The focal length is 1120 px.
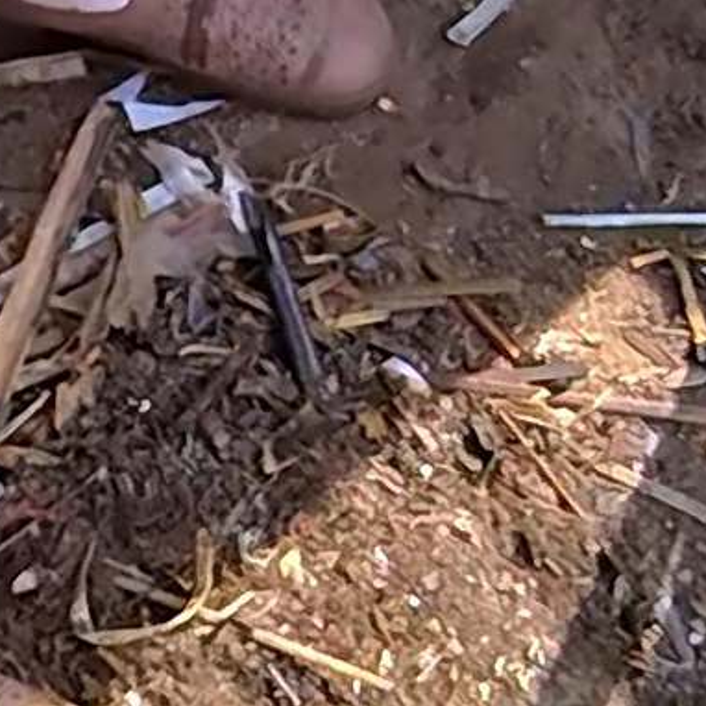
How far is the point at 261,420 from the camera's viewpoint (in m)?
0.445

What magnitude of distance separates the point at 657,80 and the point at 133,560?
0.324m

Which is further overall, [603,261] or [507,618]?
[603,261]

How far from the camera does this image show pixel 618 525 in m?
0.428

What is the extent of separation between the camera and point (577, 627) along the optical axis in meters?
0.413

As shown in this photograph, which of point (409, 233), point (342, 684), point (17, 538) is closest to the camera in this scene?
point (342, 684)

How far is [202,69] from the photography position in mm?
510

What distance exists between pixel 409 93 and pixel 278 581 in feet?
0.813

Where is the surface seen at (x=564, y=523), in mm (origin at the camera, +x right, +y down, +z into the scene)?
(80, 65, 426)

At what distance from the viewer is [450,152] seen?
511 millimetres

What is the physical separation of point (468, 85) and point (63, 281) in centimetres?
21.0

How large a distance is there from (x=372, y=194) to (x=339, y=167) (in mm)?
22

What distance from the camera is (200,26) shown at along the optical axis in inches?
19.42

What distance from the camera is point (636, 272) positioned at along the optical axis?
478mm

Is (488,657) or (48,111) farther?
(48,111)

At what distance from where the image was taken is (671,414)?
0.447 m

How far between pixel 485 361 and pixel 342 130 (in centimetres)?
13.5

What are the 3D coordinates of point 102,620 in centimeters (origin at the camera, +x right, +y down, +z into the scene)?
(-9.2, 9.8, 42.0)

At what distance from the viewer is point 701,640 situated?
0.408 metres

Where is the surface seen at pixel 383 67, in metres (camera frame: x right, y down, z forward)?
(0.014, -0.135, 0.520)

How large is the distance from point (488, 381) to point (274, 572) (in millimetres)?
114

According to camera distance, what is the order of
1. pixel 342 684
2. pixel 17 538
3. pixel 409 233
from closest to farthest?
pixel 342 684
pixel 17 538
pixel 409 233

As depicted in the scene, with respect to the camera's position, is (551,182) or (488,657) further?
(551,182)
